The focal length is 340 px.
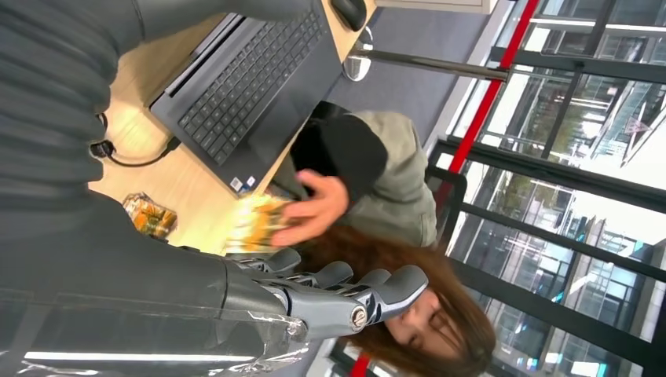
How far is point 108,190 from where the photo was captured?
16.94 inches

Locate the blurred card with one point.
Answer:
(257, 223)

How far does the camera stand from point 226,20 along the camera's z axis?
0.479 m
